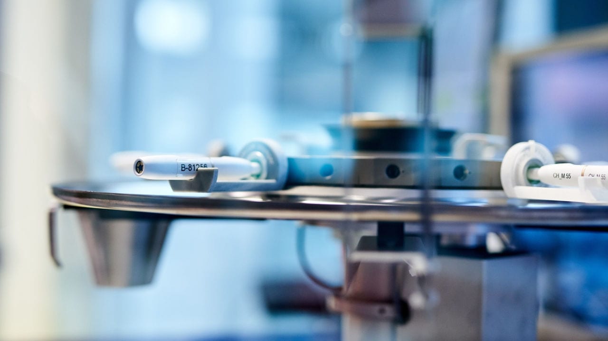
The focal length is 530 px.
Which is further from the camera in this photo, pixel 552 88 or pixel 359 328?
pixel 552 88

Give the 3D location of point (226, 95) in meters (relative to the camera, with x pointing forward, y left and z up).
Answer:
(1.45, 0.21, 0.21)

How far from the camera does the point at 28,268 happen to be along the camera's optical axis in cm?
118

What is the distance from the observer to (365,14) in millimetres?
690

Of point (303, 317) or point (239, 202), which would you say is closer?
point (239, 202)

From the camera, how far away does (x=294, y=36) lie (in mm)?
1509

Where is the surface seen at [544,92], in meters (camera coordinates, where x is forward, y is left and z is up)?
(0.98, -0.45, 0.15)

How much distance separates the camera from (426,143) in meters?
0.36

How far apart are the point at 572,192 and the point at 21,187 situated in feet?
3.75

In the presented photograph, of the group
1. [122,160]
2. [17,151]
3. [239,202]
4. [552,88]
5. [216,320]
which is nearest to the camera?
[239,202]

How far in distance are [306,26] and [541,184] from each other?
126 cm

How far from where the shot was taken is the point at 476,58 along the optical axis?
112cm

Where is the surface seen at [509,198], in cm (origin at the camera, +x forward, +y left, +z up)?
(33, -13, -2)

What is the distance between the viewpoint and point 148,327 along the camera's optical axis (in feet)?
4.38

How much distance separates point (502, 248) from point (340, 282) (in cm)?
14

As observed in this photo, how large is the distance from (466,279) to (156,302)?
113cm

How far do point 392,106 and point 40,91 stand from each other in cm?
77

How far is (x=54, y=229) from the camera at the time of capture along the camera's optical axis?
15.4 inches

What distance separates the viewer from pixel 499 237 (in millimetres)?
418

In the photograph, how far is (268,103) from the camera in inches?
59.2

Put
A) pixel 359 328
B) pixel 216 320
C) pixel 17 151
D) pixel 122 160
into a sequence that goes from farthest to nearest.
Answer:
pixel 216 320 → pixel 17 151 → pixel 122 160 → pixel 359 328

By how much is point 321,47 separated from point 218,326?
32.0 inches

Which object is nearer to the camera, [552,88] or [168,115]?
[552,88]
